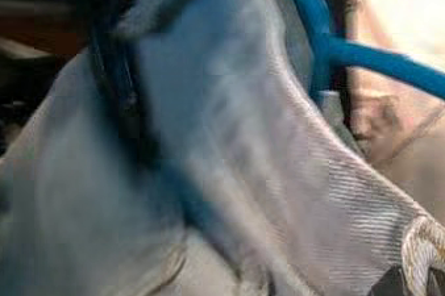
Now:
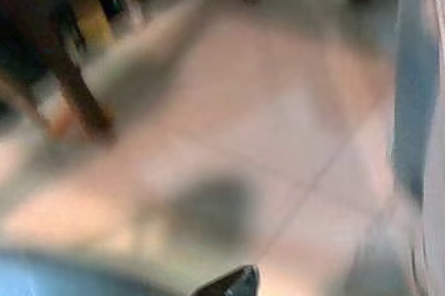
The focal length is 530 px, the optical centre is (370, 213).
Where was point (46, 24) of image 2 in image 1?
out of view
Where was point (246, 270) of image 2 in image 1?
on the gripper
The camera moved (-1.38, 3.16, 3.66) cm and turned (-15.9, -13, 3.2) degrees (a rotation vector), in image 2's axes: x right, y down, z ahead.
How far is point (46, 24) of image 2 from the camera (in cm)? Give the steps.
Same point in image 1: out of view, so can't triangulate
Estimated depth: about 92.4 cm
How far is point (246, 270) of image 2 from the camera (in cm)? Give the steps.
Same point in image 1: it moves with the camera, so can't triangulate
Estimated depth: about 10.6 cm
